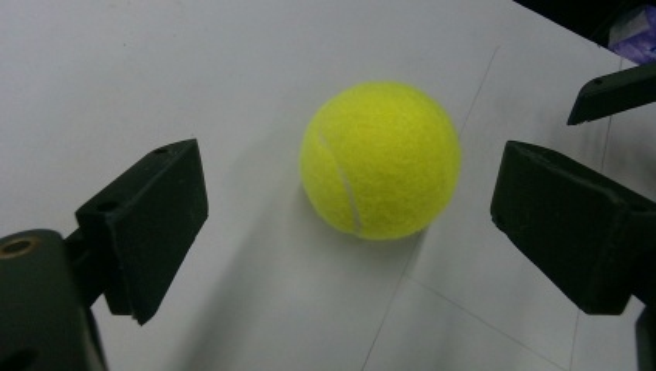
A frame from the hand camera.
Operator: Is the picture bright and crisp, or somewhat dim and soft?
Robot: Somewhat dim and soft
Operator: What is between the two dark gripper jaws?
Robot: A tennis ball
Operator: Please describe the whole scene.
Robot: A bright yellow tennis ball rests on a pale surface marked with thin lines. Dark gripper jaws reach in from the left and right, with a gap around the ball. Something purple and shiny is partly visible in the top right corner.
Operator: Guess how far point x=350, y=326 is from the lens. Answer in inches. Leave out the unit.
Robot: 5.8
Operator: how much deeper in the frame is point x=229, y=133 than point x=525, y=183
Answer in inches. Leave out the unit.
Robot: 3.5
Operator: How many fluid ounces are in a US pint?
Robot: There are 16 US fluid ounces in a US pint.
Operator: the yellow-green ball @ x=381, y=161 or point x=655, y=257 nearer to camera
Robot: point x=655, y=257
